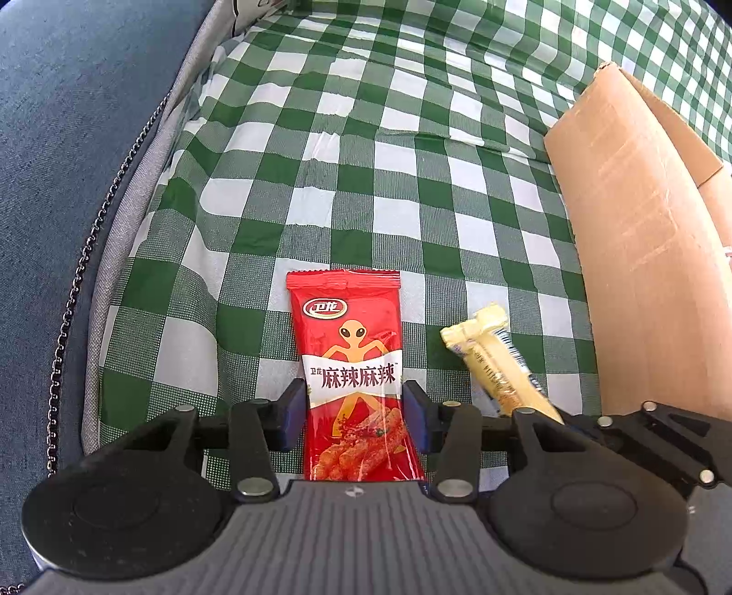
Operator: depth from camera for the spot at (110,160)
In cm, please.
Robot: ~14.4 centimeters
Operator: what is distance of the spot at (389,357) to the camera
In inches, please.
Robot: ~6.3 inches
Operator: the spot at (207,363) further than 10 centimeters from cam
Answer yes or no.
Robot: yes
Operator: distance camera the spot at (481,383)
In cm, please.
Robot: ~17.4 centimeters
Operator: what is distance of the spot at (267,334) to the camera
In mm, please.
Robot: ~177 millimeters
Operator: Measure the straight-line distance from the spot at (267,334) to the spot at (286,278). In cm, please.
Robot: ~3.2 centimeters
